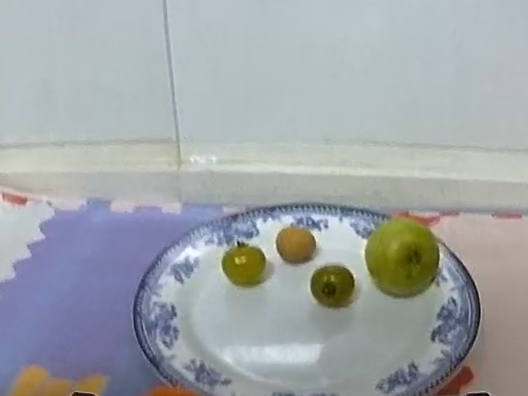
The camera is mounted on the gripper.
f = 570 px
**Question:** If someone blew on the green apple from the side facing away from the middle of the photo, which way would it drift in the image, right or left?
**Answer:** Left

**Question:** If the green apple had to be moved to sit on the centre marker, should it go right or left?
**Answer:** Left

